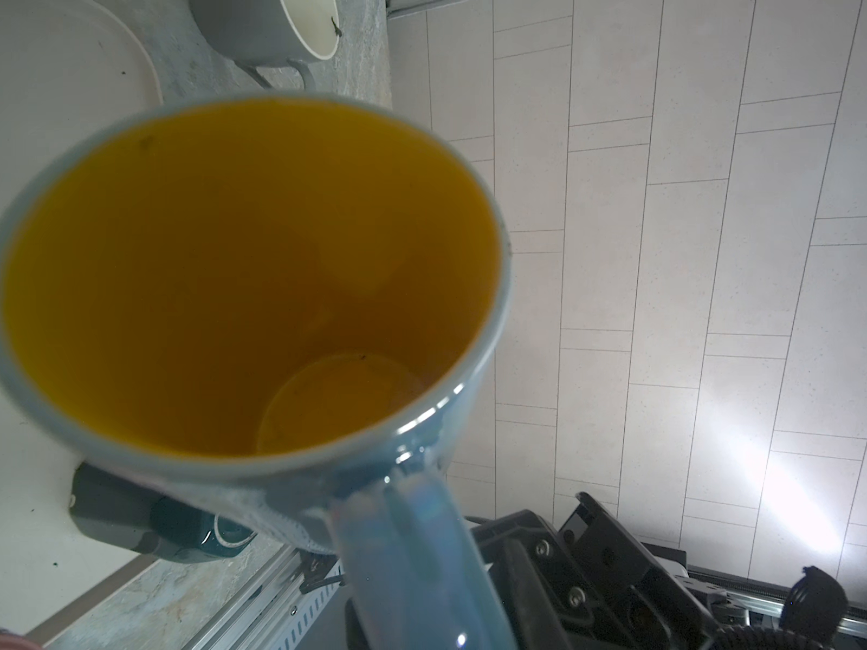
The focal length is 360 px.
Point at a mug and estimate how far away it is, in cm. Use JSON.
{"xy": [260, 32], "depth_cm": 30.2}
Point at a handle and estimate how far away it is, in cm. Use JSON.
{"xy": [390, 572], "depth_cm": 5.5}
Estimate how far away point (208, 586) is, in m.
0.35
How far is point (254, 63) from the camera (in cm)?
33.8
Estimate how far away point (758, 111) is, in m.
0.56
